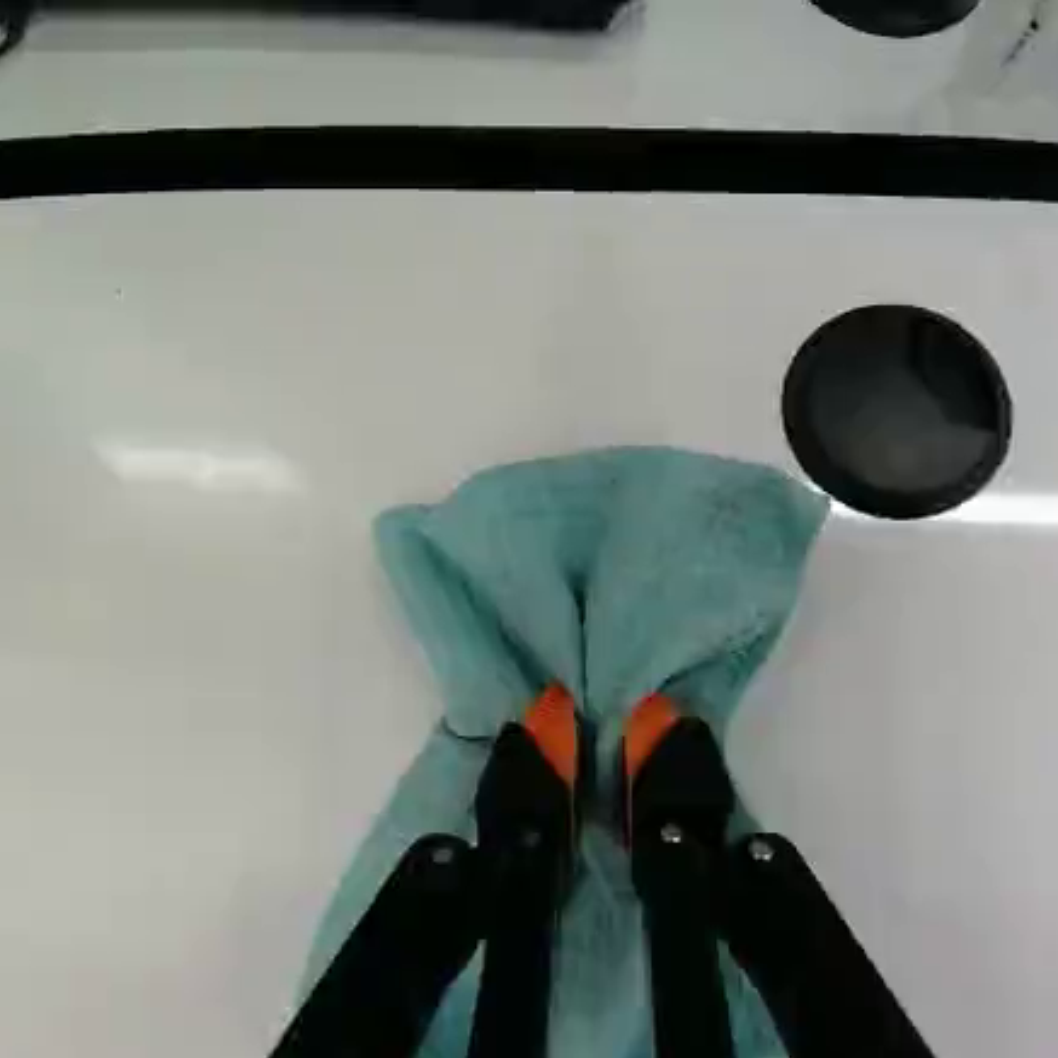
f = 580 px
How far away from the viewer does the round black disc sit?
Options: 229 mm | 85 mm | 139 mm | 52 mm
229 mm
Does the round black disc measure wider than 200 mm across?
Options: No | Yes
No
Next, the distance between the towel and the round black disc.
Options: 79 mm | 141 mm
141 mm
